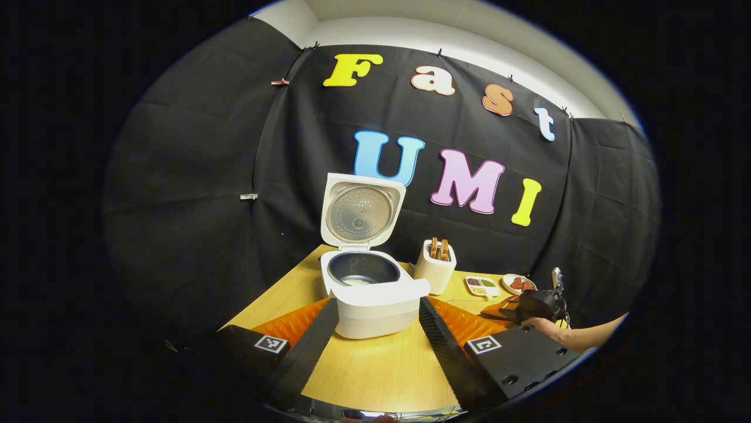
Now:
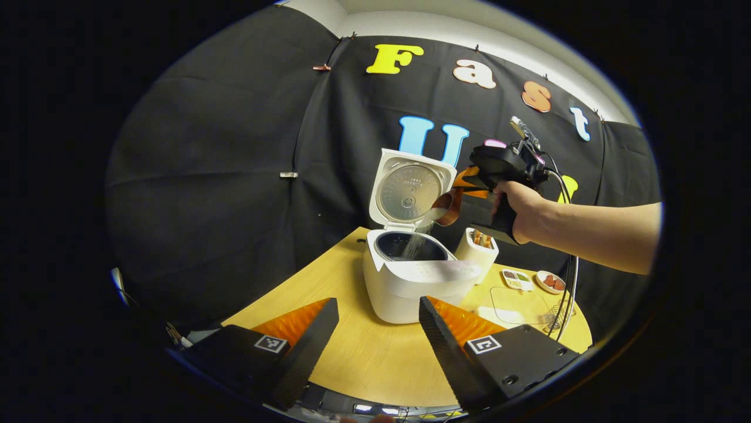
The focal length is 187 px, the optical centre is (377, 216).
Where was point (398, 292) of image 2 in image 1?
[347, 315]
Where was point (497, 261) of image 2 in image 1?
[459, 269]
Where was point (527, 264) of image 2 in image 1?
[491, 269]
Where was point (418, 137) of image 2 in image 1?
[373, 152]
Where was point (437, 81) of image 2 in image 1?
[394, 91]
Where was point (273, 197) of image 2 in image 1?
[235, 220]
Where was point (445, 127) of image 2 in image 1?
[400, 139]
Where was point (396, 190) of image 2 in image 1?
[346, 213]
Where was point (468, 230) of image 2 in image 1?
[426, 243]
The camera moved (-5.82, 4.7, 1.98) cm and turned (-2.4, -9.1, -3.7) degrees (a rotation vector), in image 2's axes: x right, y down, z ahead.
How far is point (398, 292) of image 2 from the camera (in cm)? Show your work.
Same point in image 1: (347, 315)
Lens distortion: too large to triangulate
Estimated depth ~ 32.1 cm
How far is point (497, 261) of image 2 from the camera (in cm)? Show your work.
Same point in image 1: (459, 269)
Lens distortion: too large to triangulate
Estimated depth ~ 83.4 cm
